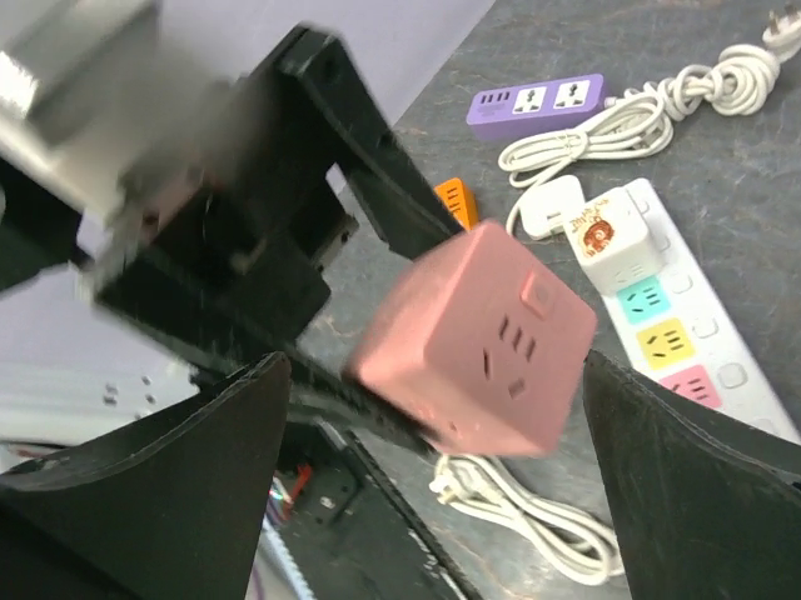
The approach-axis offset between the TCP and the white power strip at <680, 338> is 15.6 cm.
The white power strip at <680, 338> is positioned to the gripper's right.
